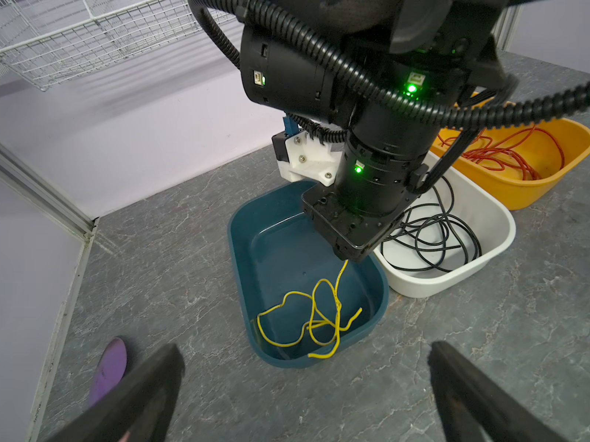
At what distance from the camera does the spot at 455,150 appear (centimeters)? 14.8 cm.
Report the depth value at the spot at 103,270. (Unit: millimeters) 486 mm.
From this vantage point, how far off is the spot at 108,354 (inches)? 14.0 in.
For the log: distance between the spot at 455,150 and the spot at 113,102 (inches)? 23.9 in.
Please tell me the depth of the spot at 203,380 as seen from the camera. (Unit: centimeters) 32.0 cm.
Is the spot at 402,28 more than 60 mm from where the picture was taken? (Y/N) Y.
